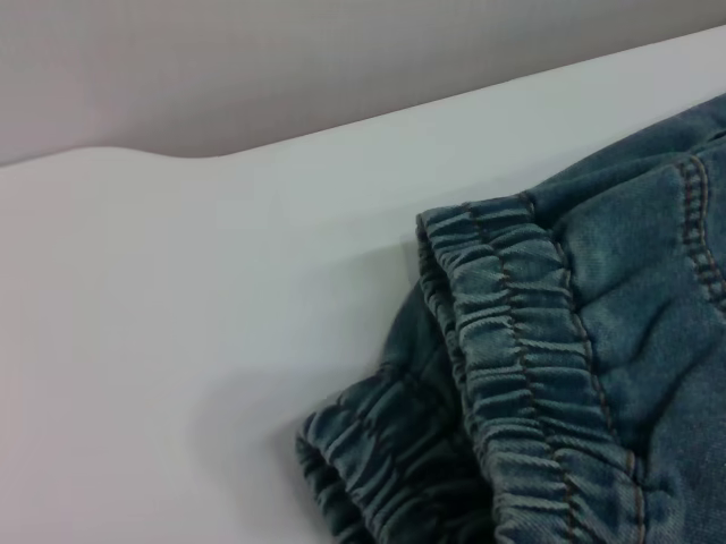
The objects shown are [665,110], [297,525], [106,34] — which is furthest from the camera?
[665,110]

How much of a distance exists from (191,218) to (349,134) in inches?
3.11

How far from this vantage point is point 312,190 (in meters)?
0.285

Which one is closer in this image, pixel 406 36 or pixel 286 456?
pixel 286 456

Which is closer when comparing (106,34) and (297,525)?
(297,525)

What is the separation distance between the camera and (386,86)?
1.116ft

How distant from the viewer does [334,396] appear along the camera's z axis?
235 millimetres

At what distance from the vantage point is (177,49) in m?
0.276

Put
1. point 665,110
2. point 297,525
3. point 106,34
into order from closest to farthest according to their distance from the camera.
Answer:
point 297,525, point 106,34, point 665,110

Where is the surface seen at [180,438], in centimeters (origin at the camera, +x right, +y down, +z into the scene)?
(-5.7, 5.3, 22.7)

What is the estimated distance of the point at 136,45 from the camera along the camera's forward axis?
10.54 inches

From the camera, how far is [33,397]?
0.766 ft

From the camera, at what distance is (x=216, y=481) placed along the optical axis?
220 millimetres

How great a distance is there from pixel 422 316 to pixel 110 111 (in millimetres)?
156

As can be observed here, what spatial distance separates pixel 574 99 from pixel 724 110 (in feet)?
0.208

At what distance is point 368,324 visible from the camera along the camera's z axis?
25.0 cm

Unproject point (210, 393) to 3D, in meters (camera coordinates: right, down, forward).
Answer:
(-0.049, 0.041, 0.235)

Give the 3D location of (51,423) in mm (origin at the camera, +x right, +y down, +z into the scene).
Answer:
(-100, 49, 229)

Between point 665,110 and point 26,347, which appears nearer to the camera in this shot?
point 26,347

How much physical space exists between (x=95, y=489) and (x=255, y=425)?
2.06 inches

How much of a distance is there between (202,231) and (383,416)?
0.107m

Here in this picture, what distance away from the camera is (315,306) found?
0.254m

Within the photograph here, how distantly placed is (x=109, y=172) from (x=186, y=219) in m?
0.042
